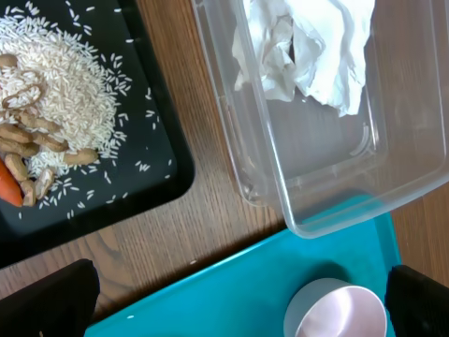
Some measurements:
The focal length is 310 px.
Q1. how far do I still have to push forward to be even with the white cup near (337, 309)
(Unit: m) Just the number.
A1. 0.185

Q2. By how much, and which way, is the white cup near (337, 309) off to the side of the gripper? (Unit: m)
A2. right 0.114

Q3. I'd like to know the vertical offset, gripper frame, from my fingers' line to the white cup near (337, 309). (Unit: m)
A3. down 0.242

